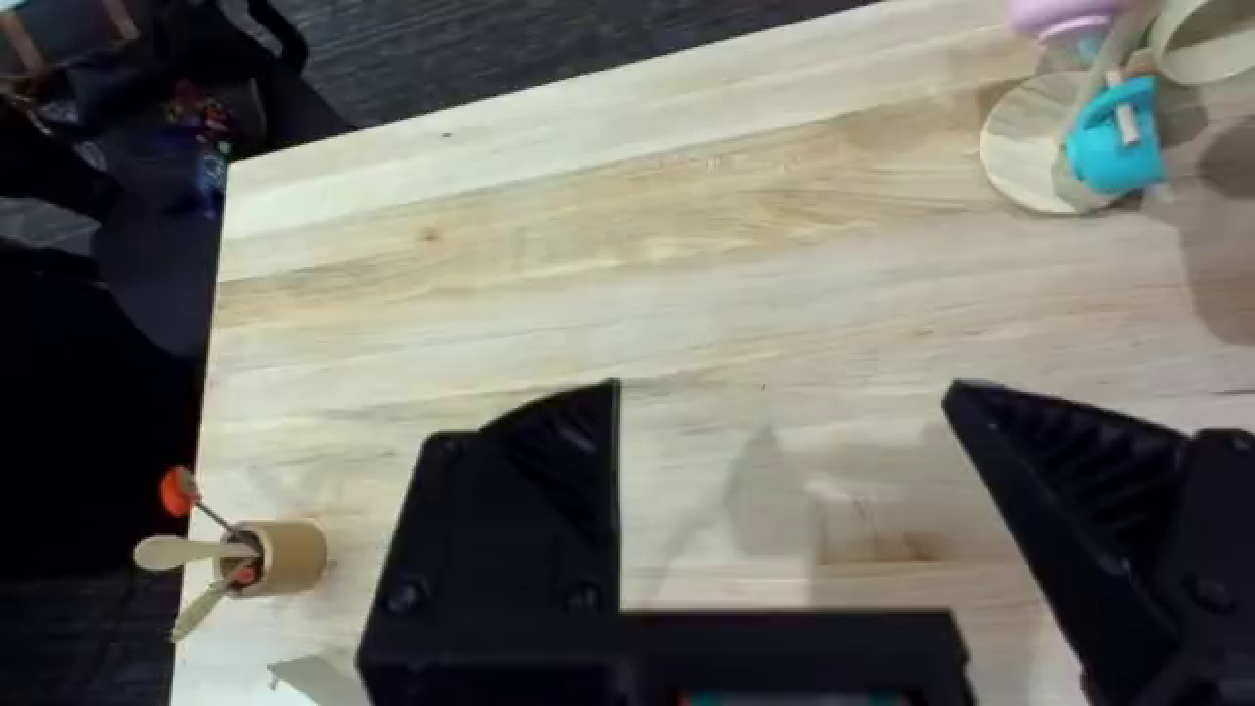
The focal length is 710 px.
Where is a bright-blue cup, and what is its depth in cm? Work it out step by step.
Pixel: (1112, 167)
Edges: (1107, 90), (1119, 192)
Span in the image = √((1119 − 1107)² + (192 − 90)²) = 103 px
Physical span ≈ 5.8 cm
Distance from the camera = focal length × physical span ÷ span in the image = 710 × 5.8 ÷ 103 = 40.0 cm
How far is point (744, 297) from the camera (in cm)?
52.2
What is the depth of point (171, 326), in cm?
122.0
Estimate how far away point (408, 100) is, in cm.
186.6
